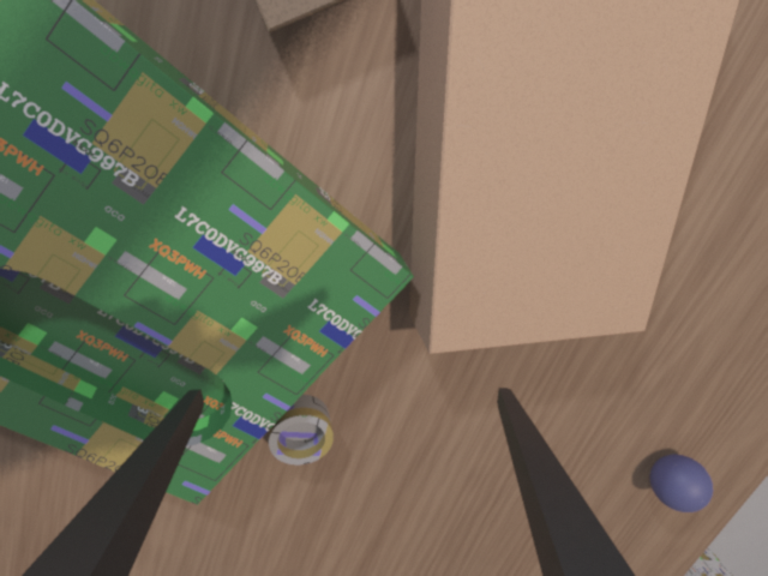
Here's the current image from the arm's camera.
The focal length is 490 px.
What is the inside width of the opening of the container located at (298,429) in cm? 3 cm.
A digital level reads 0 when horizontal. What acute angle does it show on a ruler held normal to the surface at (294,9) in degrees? 89 deg.
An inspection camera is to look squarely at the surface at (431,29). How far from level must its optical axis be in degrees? 0 deg.
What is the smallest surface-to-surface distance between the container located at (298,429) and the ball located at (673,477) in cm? 25 cm.
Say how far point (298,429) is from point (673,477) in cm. 27 cm.
